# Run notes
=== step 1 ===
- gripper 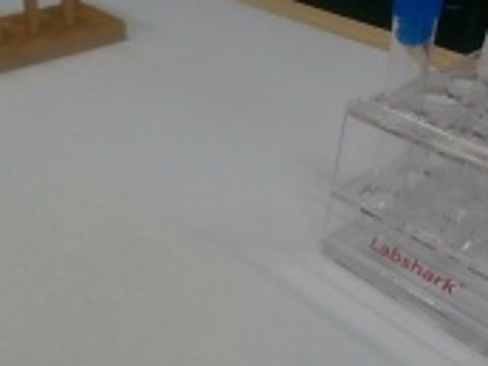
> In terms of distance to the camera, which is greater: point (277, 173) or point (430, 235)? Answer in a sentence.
Looking at point (277, 173) and point (430, 235), the one further back is point (277, 173).
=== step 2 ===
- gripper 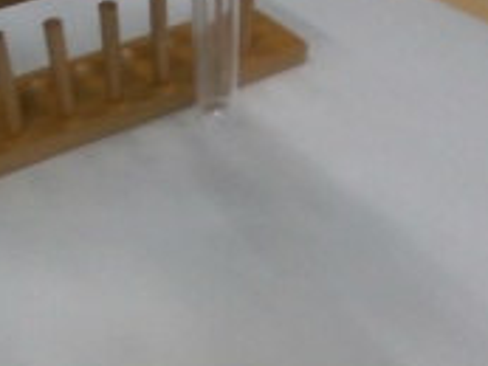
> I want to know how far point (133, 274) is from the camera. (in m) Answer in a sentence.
Point (133, 274) has a depth from the camera of 0.276 m.
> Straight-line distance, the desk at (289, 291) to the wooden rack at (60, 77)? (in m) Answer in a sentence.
Measured point to point, the desk at (289, 291) and the wooden rack at (60, 77) are 0.164 m apart.
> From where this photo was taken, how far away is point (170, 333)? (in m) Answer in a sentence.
The estimated depth of point (170, 333) from the camera is 0.253 m.
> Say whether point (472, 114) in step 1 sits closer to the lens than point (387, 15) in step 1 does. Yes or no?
yes
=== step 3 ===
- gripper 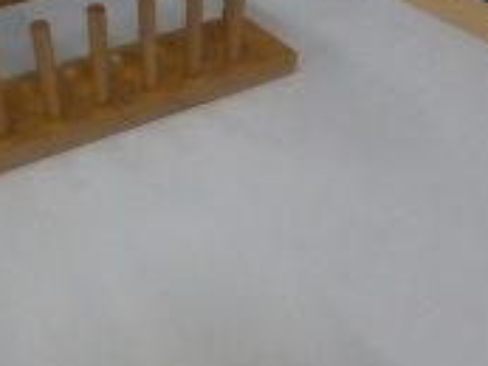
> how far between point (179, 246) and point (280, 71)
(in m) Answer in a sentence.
Point (280, 71) lies at a distance from point (179, 246) of about 0.164 m.
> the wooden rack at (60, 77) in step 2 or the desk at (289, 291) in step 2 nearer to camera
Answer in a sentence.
Comparing how far the wooden rack at (60, 77) in step 2 and the desk at (289, 291) in step 2 are from the camera, the nearer is the desk.
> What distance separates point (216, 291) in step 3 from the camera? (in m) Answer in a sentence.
Along the camera's viewing axis, point (216, 291) in step 3 is 0.270 m out.
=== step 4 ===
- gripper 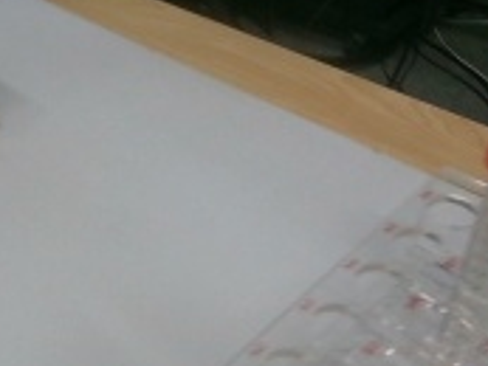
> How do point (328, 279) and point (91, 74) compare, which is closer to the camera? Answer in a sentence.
Point (328, 279) and point (91, 74) differ in depth, and the closer of them is point (328, 279).
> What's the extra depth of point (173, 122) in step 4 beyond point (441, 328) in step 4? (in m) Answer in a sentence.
Measured from the camera, point (173, 122) in step 4 sits behind point (441, 328) in step 4 by 0.207 m.
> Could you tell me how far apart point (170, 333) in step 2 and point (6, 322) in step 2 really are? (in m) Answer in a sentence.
distance from point (170, 333) in step 2 to point (6, 322) in step 2 is roughly 0.071 m
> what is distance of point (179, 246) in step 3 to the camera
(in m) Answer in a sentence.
By my estimate, point (179, 246) in step 3 is 0.289 m from the camera.
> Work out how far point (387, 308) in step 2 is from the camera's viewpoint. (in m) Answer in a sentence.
The camera is separated from point (387, 308) in step 2 by 0.269 m.
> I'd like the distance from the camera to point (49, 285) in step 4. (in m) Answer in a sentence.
The z-distance from the camera to point (49, 285) in step 4 is 0.292 m.
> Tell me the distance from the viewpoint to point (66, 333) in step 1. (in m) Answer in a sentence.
Relative to the camera, point (66, 333) in step 1 sits at a depth of 0.220 m.
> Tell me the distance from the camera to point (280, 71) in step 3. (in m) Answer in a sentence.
The estimated depth of point (280, 71) in step 3 from the camera is 0.405 m.
